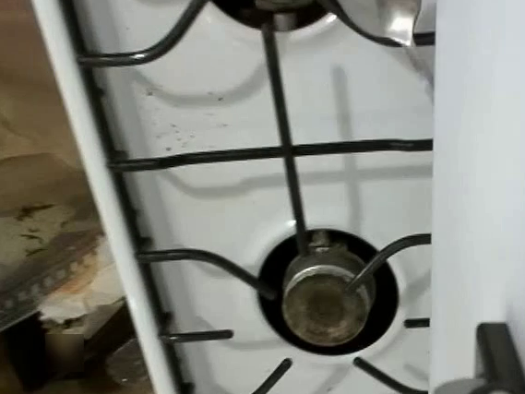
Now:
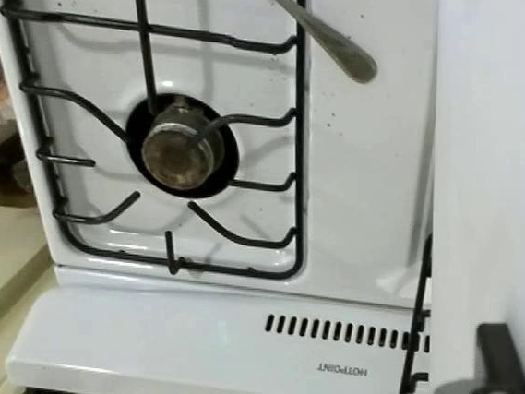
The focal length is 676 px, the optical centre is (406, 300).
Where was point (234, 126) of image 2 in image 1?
[391, 254]
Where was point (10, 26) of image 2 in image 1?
[115, 185]
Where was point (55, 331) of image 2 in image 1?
out of view
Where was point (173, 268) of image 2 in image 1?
out of view
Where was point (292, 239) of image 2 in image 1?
hidden
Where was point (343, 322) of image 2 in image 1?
out of view
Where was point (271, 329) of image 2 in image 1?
out of view
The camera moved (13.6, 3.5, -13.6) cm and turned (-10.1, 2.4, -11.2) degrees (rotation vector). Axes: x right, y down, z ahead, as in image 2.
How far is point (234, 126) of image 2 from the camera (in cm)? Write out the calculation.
Match in image 1: (391, 254)
Lens distortion: small
Without the rotation = (391, 254) rotated by (10.1, -2.4, 11.2) degrees = (383, 127)
Disparity in x = 383 − 234 = 149 px
Pixels from centre = 383 − 406 = -23 px
Depth = (focal length × move right − pixels from centre × move ahead) ÷ disparity = (676 × 13.6 − (-23) × (-13.6)) ÷ 149 = (9193.6 − 312.8) ÷ 149 = 8880.8 ÷ 149 = 59.6 cm
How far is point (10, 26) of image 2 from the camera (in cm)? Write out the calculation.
Match in image 1: (115, 185)
Lens distortion: small
Without the rotation = (115, 185) rotated by (10.1, -2.4, 11.2) degrees = (106, -8)
Disparity in x = 106 − 10 = 96 px
Pixels from centre = 106 − 406 = -300 px
Depth = (focal length × move right − pixels from centre × move ahead) ÷ disparity = (676 × 13.6 − (-300) × (-13.6)) ÷ 96 = (9193.6 − 4080) ÷ 96 = 5113.6 ÷ 96 = 53.3 cm
